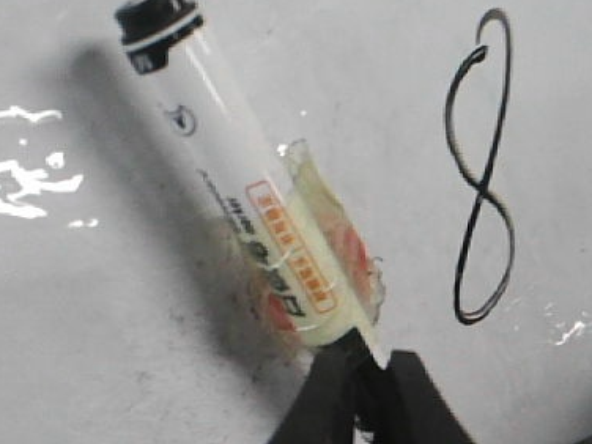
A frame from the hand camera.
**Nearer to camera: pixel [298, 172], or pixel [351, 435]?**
pixel [351, 435]

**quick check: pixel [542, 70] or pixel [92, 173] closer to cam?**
pixel [92, 173]

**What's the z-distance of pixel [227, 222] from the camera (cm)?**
16.8 cm

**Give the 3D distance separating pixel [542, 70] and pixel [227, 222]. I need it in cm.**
11.7 cm

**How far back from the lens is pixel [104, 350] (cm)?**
15.4 cm

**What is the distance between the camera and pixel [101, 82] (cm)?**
14.8 cm

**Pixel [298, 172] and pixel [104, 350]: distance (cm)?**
5.6 cm

